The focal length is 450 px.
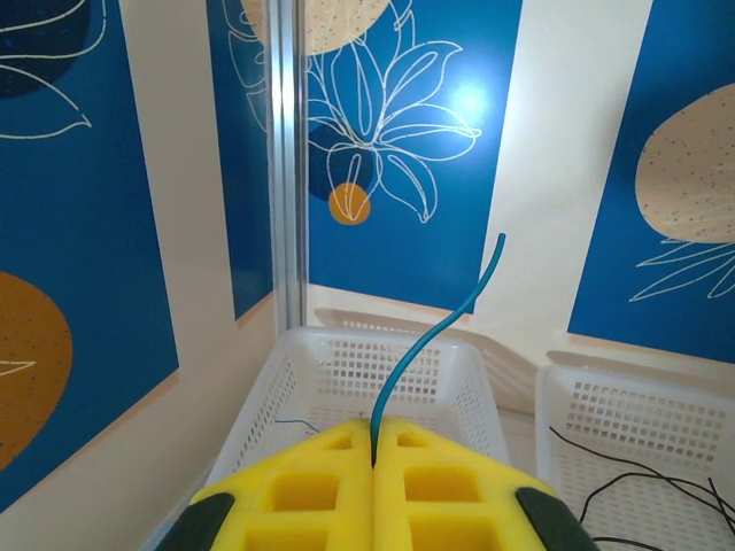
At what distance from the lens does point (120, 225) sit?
0.380 metres

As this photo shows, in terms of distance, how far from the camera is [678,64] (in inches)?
17.83

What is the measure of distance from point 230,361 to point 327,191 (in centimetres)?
26.3

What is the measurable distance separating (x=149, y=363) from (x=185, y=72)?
28.2cm

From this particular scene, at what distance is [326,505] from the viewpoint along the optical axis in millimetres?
74

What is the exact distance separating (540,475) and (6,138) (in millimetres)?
485

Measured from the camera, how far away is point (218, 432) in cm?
58.2

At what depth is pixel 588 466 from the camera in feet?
1.776

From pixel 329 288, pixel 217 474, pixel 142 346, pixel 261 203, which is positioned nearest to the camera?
pixel 217 474

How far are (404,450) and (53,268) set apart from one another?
0.347 meters

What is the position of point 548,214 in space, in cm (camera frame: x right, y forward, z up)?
(21.9, 54.7, 7.4)

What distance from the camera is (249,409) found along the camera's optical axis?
0.465m

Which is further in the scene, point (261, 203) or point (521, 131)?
point (261, 203)

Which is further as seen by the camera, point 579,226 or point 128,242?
point 579,226

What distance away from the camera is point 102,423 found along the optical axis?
39.6 cm

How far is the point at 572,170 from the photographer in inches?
20.49

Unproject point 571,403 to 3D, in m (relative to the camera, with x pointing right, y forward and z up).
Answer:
(0.252, 0.557, -0.160)

